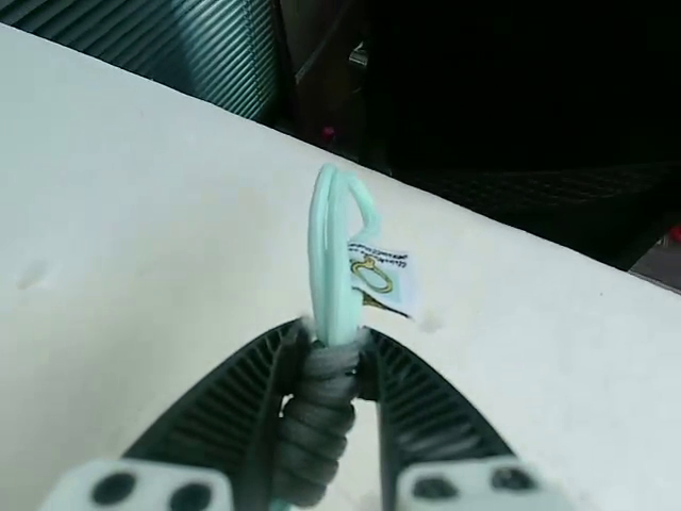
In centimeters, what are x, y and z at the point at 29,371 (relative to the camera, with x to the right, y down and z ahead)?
(-20.3, 7.3, 30.3)

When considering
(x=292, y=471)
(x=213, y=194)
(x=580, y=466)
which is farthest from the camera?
(x=213, y=194)

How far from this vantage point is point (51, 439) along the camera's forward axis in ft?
0.932

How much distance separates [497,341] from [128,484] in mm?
295

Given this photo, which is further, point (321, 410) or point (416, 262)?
point (416, 262)

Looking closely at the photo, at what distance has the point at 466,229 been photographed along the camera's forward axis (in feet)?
1.243

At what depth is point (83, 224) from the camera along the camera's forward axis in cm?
36.0

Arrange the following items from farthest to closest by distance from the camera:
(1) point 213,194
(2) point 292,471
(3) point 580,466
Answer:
(1) point 213,194 > (3) point 580,466 > (2) point 292,471

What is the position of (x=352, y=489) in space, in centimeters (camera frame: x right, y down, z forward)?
(0.1, 13.4, 27.7)

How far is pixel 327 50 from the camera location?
1325 mm

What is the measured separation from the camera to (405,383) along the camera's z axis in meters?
0.107

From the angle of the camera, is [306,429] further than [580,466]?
No

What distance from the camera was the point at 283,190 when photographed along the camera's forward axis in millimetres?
388

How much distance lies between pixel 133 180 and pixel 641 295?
1.313 feet

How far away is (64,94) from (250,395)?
0.433m

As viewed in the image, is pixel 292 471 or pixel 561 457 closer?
pixel 292 471

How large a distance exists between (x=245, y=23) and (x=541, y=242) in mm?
996

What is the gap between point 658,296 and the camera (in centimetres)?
36.0

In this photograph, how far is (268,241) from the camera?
1.192ft

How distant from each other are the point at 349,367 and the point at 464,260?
25.6 centimetres

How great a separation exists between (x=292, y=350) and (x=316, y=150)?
314mm

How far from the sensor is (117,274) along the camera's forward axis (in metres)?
0.342

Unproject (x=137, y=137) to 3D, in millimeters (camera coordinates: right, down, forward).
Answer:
(-180, -99, 405)
